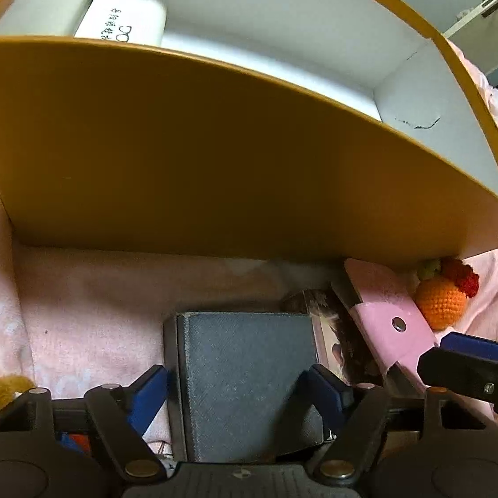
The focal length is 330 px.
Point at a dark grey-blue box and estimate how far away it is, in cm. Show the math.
Position in the image: (239, 373)
Endpoints: (171, 391), (298, 382)
Span in pixels = sqrt((298 - 171)**2 + (391 - 382)**2) = 127 px
Real span ~ 5.4 cm
Depth = focal length * real span / span in pixels = 330 * 5.4 / 127 = 14.0 cm
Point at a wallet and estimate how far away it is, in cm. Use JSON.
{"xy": [390, 317], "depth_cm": 17.2}
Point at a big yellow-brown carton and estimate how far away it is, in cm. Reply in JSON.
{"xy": [195, 166], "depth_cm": 9.0}
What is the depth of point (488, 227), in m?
0.14
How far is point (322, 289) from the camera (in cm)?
19.7
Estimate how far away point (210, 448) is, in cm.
11.9
